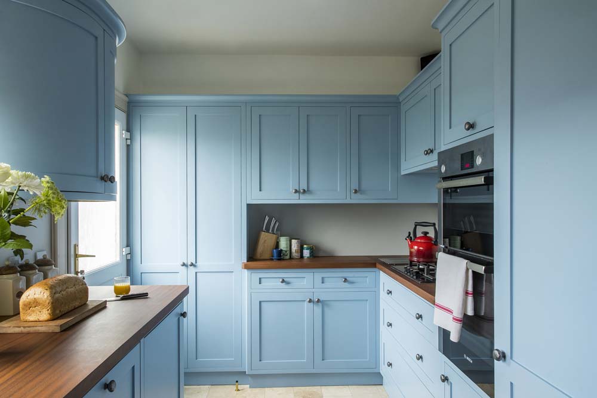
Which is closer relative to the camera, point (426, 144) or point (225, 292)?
point (426, 144)

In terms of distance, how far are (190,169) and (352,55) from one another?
1.77 m

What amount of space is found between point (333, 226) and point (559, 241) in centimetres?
236

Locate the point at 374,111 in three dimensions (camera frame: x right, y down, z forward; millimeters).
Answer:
(633, -725, 2902)

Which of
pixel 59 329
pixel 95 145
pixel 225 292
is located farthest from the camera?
pixel 225 292

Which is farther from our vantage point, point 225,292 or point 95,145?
point 225,292

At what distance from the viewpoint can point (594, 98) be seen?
0.80 m

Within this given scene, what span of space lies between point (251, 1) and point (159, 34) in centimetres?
90

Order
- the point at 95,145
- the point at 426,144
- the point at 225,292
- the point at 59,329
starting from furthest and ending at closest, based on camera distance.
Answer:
the point at 225,292 → the point at 426,144 → the point at 95,145 → the point at 59,329

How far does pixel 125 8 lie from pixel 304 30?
1.26 meters

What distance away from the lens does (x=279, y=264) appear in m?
2.74

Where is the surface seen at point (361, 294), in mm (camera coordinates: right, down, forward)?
(501, 760, 2777)

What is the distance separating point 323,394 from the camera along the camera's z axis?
2664 millimetres

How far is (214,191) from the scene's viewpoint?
282 cm

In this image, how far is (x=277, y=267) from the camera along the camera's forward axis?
273 centimetres

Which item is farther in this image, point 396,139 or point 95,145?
point 396,139

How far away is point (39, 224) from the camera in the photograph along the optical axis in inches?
69.9

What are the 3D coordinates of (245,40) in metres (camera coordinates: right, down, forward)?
(-0.43, -1.30, 2.86)

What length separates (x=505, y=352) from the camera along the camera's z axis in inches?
43.8

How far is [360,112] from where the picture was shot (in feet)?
9.50

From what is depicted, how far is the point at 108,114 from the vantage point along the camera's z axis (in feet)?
5.00

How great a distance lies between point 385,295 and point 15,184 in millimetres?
2316

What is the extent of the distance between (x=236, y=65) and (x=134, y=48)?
863mm
